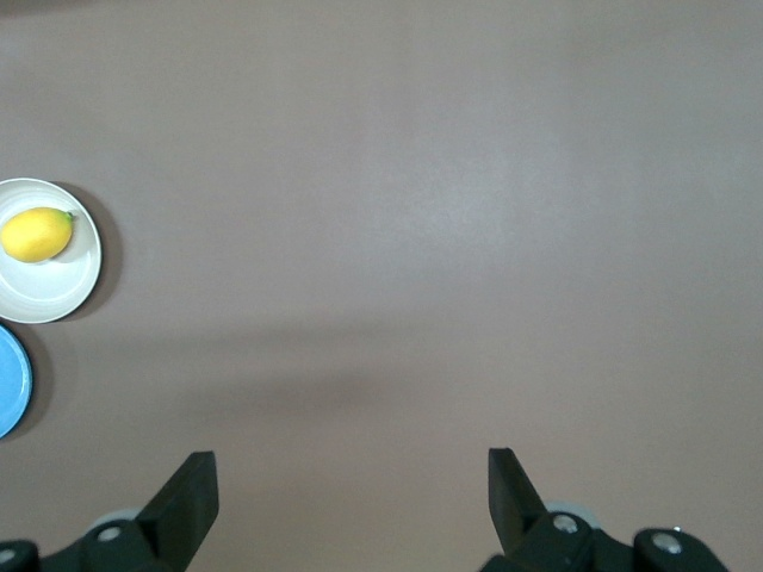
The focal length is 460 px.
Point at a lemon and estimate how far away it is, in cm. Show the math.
Position in the image: (36, 234)
Edges: (36, 207), (36, 261)
Span in pixels = 261 - 207 = 54 px
Physical span ≈ 7.0 cm
Depth = focal length * physical span / span in pixels = 460 * 7.0 / 54 = 59.6 cm
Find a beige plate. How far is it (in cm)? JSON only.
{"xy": [54, 299], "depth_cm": 64.8}
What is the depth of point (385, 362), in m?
0.649
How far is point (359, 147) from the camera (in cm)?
62.7
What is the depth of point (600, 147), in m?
0.619
